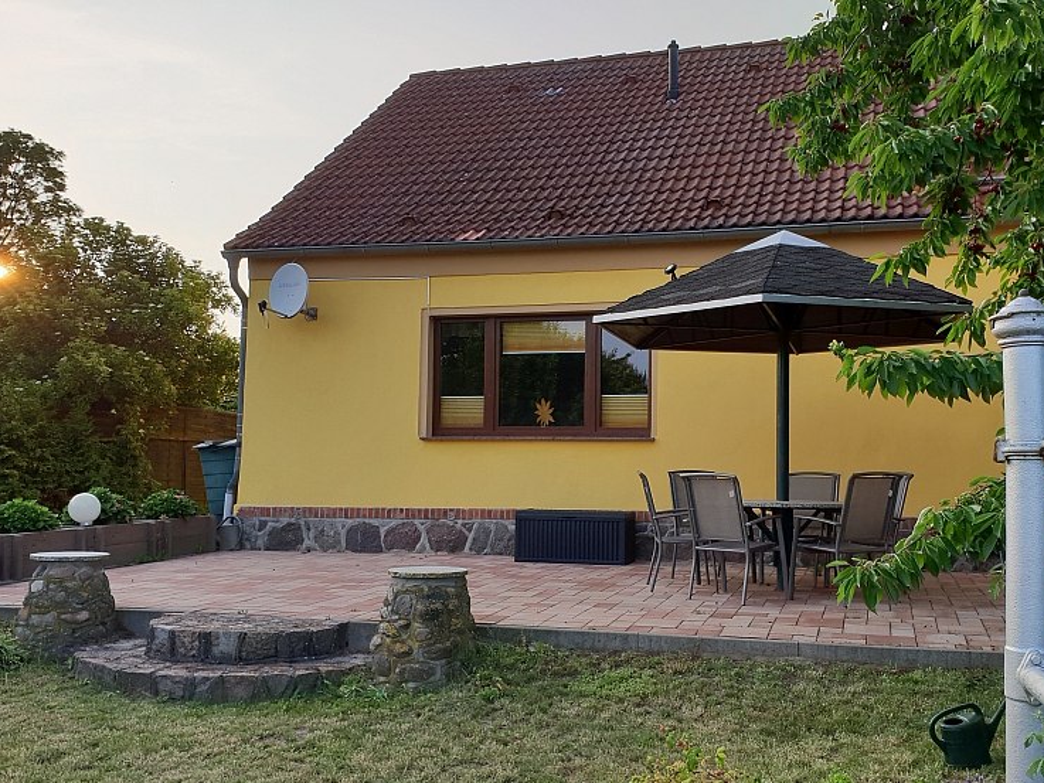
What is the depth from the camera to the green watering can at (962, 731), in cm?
382.4
